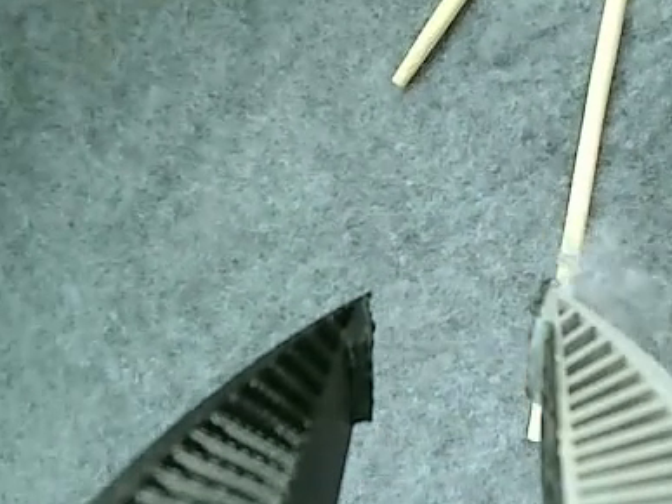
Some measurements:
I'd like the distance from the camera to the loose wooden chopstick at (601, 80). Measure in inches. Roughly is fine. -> 8 in
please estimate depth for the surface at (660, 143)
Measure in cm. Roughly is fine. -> 21 cm
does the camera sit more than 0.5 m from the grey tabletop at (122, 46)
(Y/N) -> N
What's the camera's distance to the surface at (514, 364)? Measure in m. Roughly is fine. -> 0.22 m
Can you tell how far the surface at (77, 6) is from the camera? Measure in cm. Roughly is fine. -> 25 cm
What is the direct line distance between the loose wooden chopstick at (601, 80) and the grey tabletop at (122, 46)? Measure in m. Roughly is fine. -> 0.14 m
